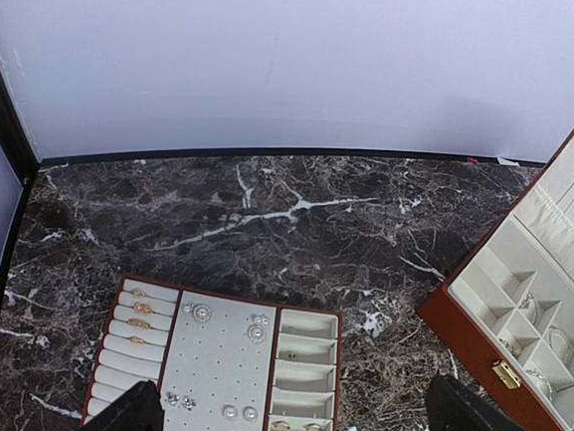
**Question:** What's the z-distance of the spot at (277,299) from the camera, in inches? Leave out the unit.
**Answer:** 13.2

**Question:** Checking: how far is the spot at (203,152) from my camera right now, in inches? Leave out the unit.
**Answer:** 17.9

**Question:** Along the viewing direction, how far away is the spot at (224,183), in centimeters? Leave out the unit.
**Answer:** 41.2

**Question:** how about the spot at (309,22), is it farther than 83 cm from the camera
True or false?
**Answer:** False

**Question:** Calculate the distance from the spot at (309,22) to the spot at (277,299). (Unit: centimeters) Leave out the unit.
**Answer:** 30.1

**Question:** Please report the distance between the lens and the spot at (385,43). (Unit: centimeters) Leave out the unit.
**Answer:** 37.1

